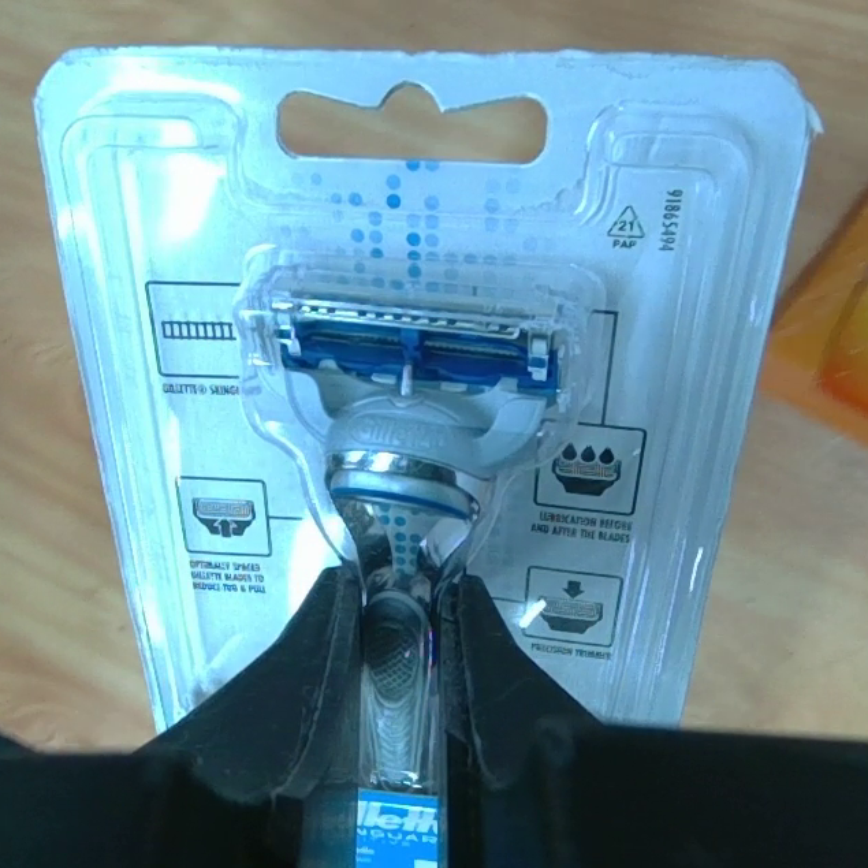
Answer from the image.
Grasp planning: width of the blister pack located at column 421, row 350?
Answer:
Roughly 0.076m
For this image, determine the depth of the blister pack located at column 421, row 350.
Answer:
Roughly 0.130m
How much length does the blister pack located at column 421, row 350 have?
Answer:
Roughly 0.106m
